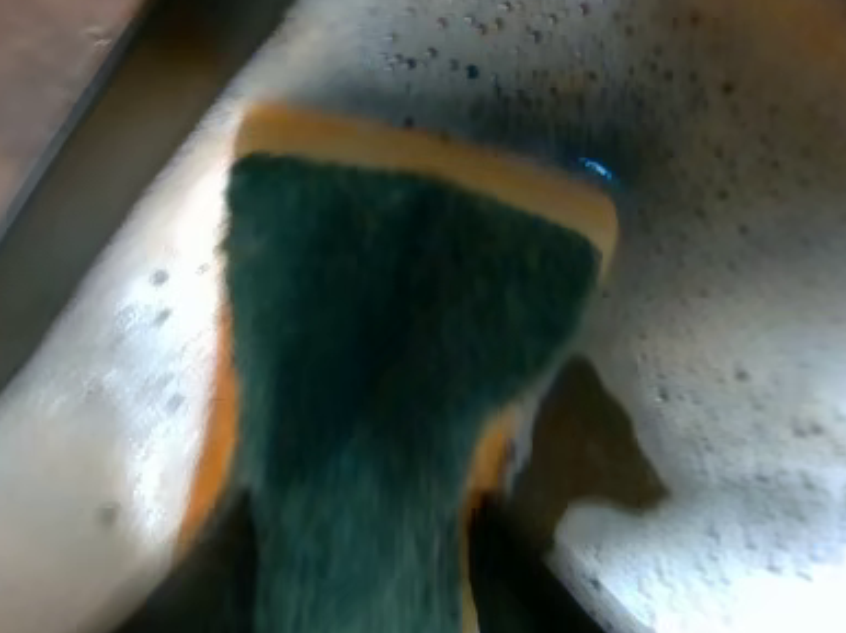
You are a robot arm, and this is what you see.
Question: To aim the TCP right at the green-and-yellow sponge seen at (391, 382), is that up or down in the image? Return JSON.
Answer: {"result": "up"}

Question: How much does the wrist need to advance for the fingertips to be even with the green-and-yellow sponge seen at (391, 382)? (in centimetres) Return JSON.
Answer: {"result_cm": 0.9}

